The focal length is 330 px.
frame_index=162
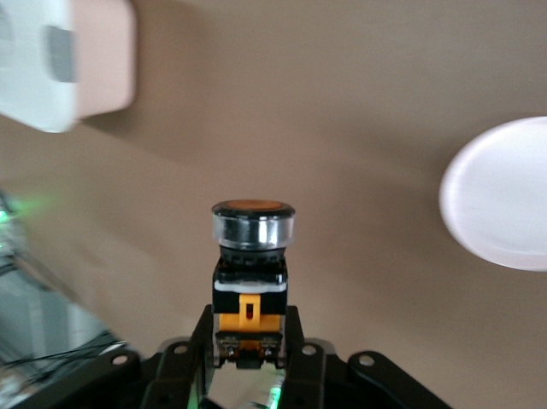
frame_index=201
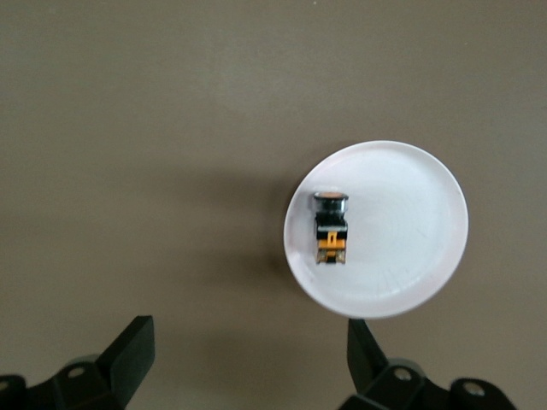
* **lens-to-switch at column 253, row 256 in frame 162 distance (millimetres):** 140
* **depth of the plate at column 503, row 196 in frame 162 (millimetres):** 398
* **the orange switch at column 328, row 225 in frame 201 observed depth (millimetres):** 308
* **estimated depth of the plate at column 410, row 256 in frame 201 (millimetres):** 350
